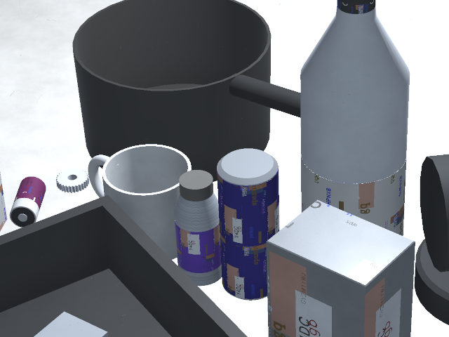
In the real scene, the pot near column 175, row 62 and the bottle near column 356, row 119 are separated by 0.48 meters, point to point.
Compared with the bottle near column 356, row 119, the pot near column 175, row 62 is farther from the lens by 0.45 meters.
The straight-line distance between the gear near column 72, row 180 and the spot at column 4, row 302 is 0.20 meters.
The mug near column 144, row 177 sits 1.40 meters from the camera.
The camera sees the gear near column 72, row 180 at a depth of 1.46 meters.
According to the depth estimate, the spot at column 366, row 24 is 1.13 meters from the camera.
